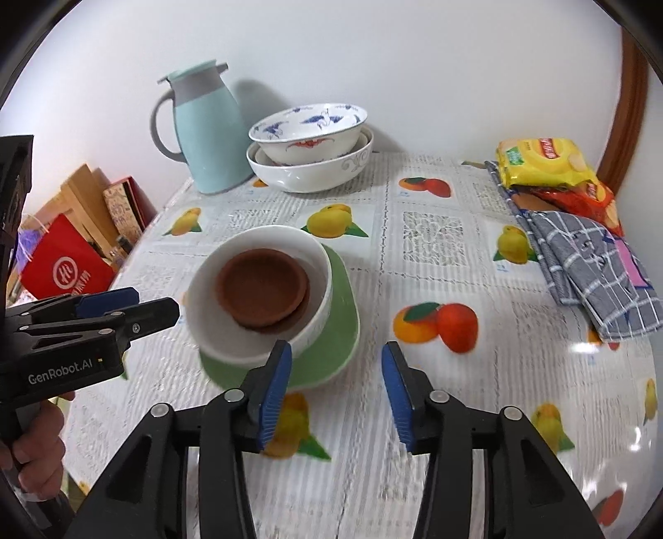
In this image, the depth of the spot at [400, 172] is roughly 38.6 centimetres.
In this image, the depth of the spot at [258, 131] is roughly 33.9 centimetres.
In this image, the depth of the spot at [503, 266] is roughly 26.0 centimetres.
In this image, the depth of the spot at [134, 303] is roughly 15.8 centimetres.
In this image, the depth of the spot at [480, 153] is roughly 40.3 centimetres.
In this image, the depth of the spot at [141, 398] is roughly 19.8 centimetres.
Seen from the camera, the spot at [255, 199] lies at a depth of 37.2 centimetres.
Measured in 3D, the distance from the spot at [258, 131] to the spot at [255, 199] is 11.3 centimetres.
